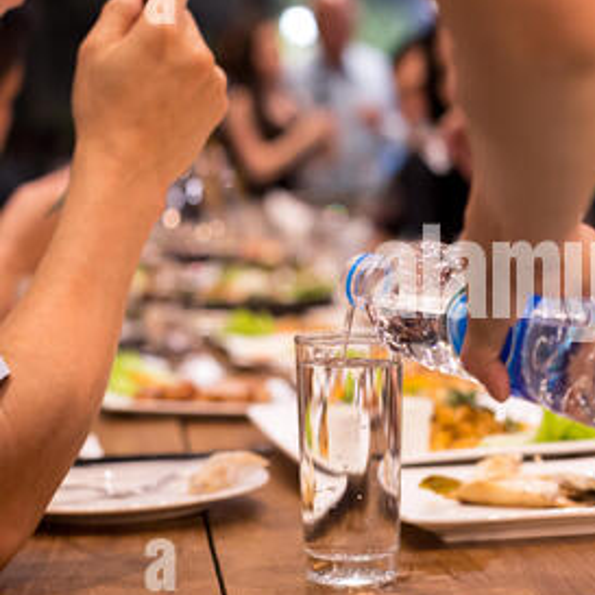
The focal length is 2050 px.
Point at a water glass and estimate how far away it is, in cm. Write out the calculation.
Location: (349, 458)
Edges: (343, 334), (354, 585)
Apparent size = √((354 − 343)² + (585 − 334)²) = 251 px
Real size ≈ 14.1 cm
Depth = focal length × real size / apparent size = 2050 × 14.1 / 251 = 115.2 cm
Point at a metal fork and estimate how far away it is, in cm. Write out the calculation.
Location: (118, 489)
Edges: (62, 487), (177, 476)
Apparent size = √((177 − 62)² + (487 − 476)²) = 116 px
Real size ≈ 7.6 cm
Depth = focal length × real size / apparent size = 2050 × 7.6 / 116 = 134.3 cm
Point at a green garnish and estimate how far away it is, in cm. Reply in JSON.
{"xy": [565, 430], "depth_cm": 144.0}
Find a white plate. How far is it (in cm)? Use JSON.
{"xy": [419, 423], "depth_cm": 143.6}
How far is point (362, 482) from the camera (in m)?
1.15
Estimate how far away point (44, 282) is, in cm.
118.8
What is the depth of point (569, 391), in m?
1.12
